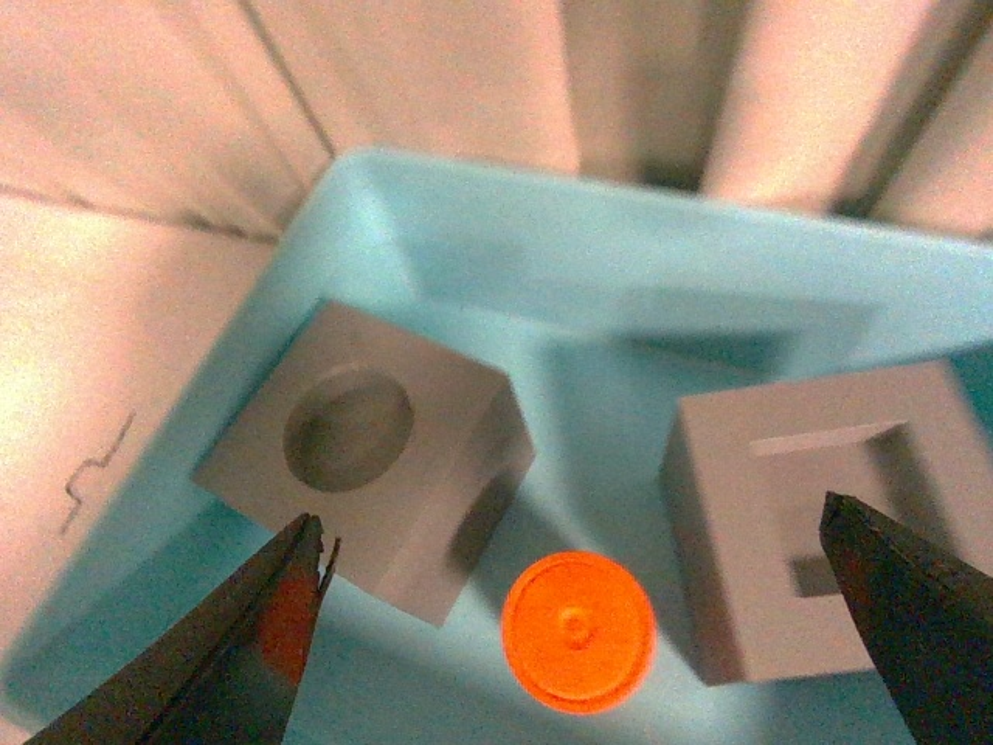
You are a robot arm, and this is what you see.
gripper centering move for the orange cylinder at 577,630 (centimeters; count left and down as positive) ... [-1.6, +8.6]
gripper advance to level with the round-recess cube at 371,450 (centimeters) ... 10.7
the round-recess cube at 371,450 lateral side vs the fingertips ... left
